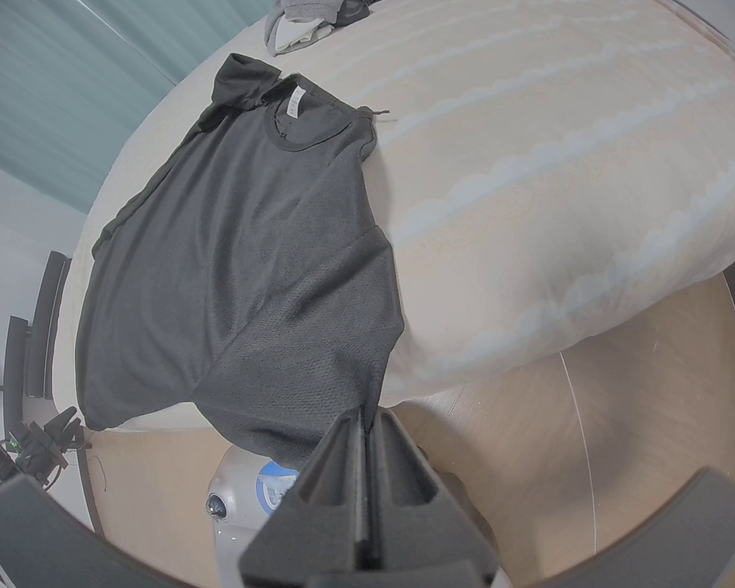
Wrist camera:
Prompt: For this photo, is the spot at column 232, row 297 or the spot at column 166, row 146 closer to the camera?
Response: The spot at column 232, row 297

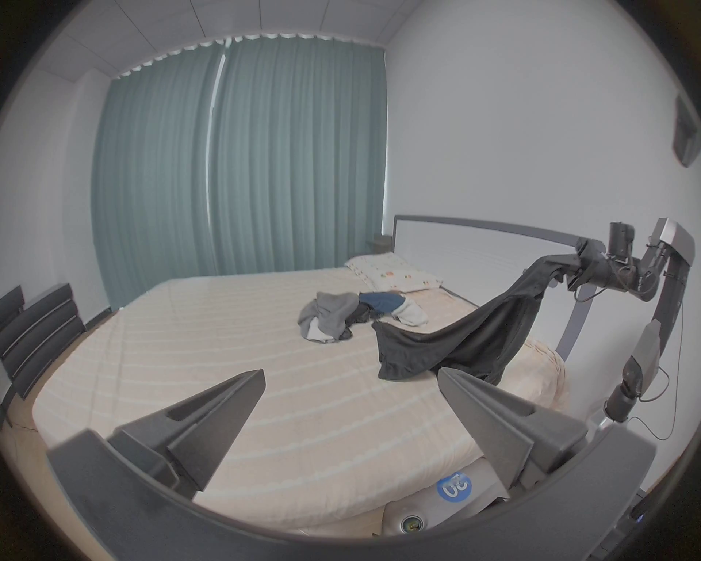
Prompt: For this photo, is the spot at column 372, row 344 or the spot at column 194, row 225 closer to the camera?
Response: The spot at column 372, row 344

